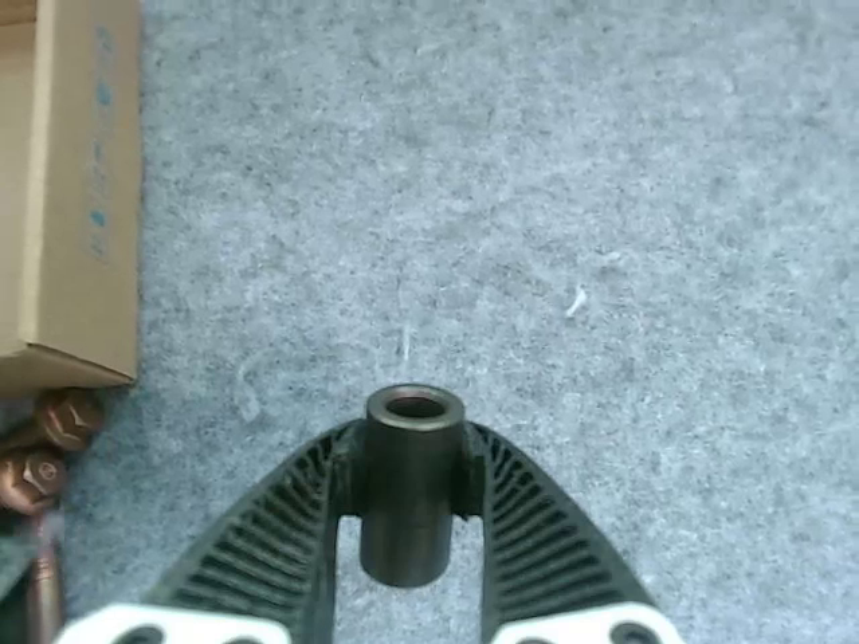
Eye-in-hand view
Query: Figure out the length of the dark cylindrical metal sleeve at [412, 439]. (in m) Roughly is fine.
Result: about 0.04 m
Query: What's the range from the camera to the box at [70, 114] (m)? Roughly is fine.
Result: about 0.18 m
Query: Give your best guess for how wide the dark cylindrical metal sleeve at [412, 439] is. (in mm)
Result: about 16 mm
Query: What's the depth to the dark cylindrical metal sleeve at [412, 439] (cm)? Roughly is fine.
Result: about 11 cm
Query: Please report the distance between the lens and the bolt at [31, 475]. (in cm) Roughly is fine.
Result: about 18 cm
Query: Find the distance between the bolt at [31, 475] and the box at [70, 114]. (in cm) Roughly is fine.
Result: about 11 cm
